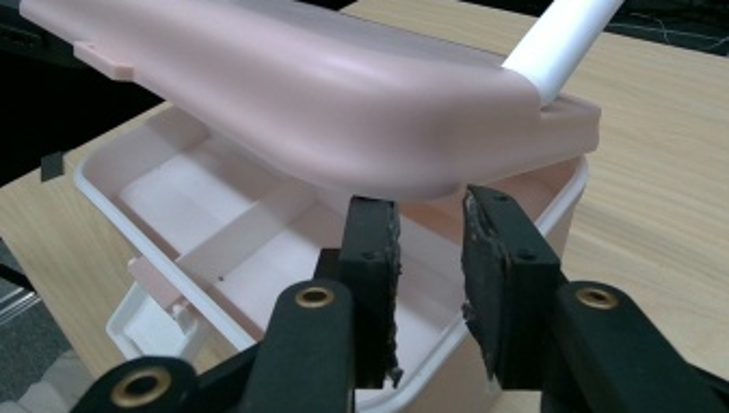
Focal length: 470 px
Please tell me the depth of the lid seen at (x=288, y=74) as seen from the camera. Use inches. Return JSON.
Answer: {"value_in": 3.9}
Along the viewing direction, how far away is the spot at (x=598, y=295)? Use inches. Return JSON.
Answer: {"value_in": 2.7}
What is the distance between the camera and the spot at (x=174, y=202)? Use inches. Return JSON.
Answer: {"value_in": 10.1}
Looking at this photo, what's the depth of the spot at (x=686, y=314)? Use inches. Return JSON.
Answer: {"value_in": 10.9}
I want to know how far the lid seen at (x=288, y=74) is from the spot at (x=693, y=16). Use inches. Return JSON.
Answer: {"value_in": 88.5}
